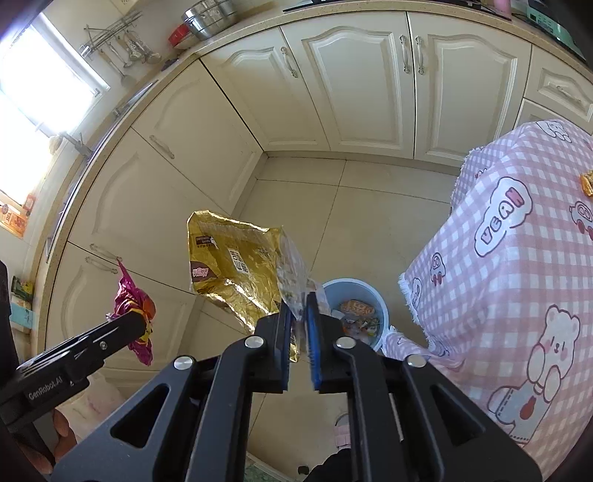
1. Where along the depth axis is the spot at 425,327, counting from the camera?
From the lens, the spot at 425,327 is about 34.5 centimetres away.
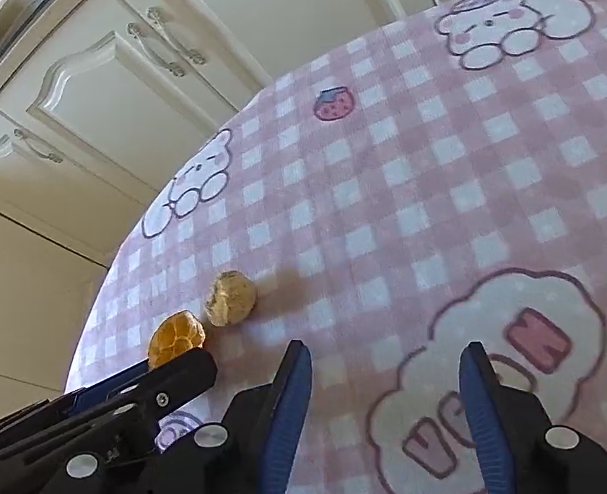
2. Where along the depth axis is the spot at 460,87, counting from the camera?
From the lens, the spot at 460,87 is about 18.6 centimetres away.
